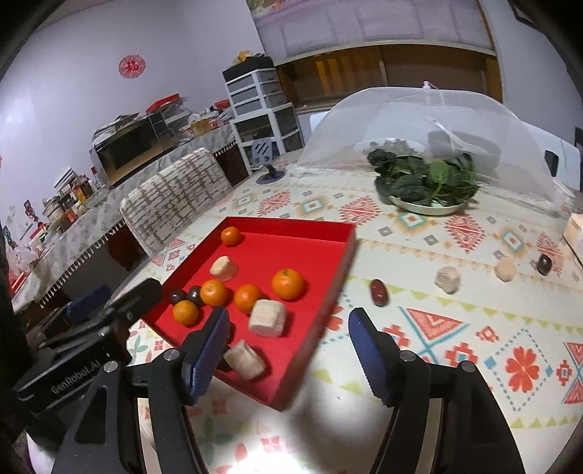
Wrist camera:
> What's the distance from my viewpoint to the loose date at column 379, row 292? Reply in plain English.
From the look of it, the loose date at column 379, row 292 is 21.7 cm from the camera.
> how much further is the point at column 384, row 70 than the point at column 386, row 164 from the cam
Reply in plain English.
From the camera, the point at column 384, row 70 is more distant than the point at column 386, row 164 by 61.8 cm.
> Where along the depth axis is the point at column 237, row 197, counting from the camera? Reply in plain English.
The estimated depth of the point at column 237, row 197 from the camera is 55.0 cm.
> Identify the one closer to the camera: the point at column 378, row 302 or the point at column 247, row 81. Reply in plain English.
Between the point at column 378, row 302 and the point at column 247, row 81, the one closer to the camera is the point at column 378, row 302.
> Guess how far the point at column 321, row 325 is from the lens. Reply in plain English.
The point at column 321, row 325 has a depth from the camera of 21.5 cm.
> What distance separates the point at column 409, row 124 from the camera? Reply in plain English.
From the look of it, the point at column 409, row 124 is 44.1 cm from the camera.
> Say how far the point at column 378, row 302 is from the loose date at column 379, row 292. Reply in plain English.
distance from the point at column 378, row 302 to the loose date at column 379, row 292 is roughly 1.0 cm
